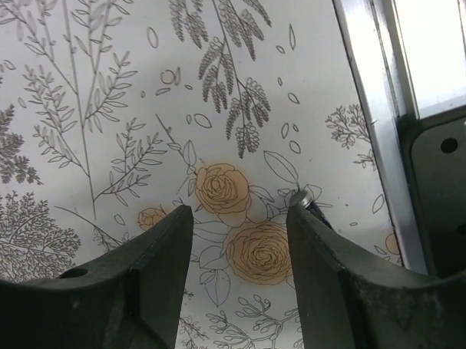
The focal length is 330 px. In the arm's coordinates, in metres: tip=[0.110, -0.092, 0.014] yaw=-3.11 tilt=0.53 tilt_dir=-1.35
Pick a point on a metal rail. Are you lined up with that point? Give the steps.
Metal rail: at (373, 114)
Going straight down, the gripper lands at: (243, 201)
Offset right in the picture ~ 0.055 m
Offset up in the picture ~ 0.043 m
Picture right, in the arm's axes = (cos(yaw), sin(yaw)) = (cos(-3.11), sin(-3.11)) = (-1.000, -0.032)
Picture up, in the arm's axes = (-sin(yaw), cos(yaw)) = (0.032, -1.000)
Move = offset right * picture right + offset up * picture up = 0.055 * (-1.000, -0.032) + 0.043 * (0.032, -1.000) = (-0.054, -0.045) m
Target = tip + move = (0.110, -0.092) + (-0.054, -0.045) = (0.056, -0.137) m
Distance to move = sqrt((-0.054)**2 + (-0.045)**2) = 0.070 m
Lined up (within 0.02 m)? 0.070 >= 0.02, so no
